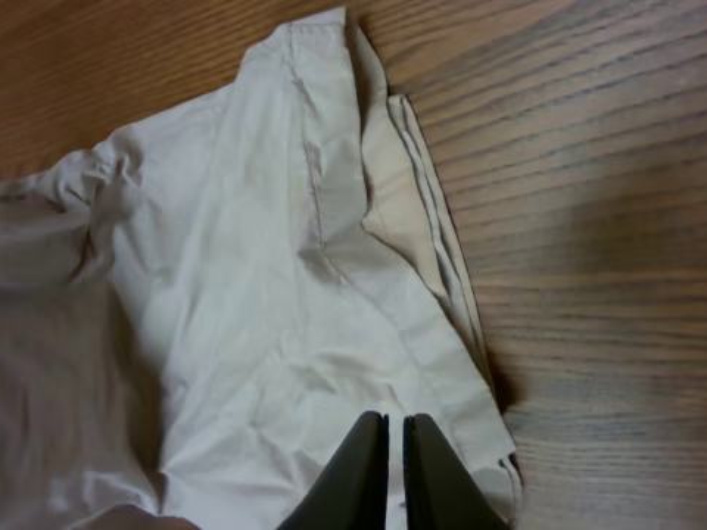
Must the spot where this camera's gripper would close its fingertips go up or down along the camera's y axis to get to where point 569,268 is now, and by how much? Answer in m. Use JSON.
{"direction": "up", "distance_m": 0.033}

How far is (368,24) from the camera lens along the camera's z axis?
0.24 metres

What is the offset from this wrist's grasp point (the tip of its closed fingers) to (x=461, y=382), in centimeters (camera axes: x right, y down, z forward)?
(4.9, 2.7, 15.1)

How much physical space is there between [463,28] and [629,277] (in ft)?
0.46

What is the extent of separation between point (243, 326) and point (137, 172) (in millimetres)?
129

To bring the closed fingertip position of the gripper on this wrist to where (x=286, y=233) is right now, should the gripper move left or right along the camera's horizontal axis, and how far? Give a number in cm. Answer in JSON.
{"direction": "left", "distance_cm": 4.6}

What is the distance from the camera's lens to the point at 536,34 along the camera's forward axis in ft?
0.67

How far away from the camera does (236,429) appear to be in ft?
1.09

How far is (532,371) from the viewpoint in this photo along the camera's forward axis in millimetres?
241

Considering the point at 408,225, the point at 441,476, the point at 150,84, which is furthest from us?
the point at 150,84

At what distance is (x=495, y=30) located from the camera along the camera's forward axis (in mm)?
211

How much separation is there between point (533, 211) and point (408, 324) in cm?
8.7

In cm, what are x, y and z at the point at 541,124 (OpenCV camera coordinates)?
(8.6, -6.4, 21.2)

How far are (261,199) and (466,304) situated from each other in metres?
0.13

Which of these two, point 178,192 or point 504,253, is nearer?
point 504,253

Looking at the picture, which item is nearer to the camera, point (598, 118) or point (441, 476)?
point (441, 476)

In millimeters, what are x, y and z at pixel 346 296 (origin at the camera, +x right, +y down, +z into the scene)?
(-3, 18, 268)

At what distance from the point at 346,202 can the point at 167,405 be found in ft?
0.72

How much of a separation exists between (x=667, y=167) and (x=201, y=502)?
0.36m

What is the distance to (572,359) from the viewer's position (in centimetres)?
23.0

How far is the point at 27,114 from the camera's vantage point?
1.257 ft

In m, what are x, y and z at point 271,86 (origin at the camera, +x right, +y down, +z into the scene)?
(-0.043, -0.097, 0.261)

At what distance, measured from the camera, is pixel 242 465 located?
1.085ft

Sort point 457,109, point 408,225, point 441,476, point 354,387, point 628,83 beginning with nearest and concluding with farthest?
point 441,476 → point 628,83 → point 457,109 → point 408,225 → point 354,387

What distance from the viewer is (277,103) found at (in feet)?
0.86

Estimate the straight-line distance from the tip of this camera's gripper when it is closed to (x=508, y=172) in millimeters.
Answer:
165

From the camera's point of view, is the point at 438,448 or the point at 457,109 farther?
the point at 457,109
